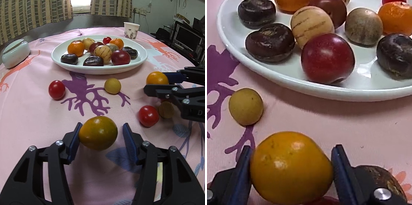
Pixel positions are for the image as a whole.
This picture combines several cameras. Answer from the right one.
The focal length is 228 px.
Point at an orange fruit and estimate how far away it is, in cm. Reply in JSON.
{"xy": [290, 174], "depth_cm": 9.5}
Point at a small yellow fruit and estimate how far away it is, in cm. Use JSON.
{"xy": [246, 106], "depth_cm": 15.5}
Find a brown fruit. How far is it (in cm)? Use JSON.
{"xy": [387, 180], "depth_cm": 11.6}
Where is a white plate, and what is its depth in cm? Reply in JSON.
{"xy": [334, 91], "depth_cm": 13.9}
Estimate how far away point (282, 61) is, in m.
0.198
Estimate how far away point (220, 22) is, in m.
0.197
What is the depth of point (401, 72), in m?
0.173
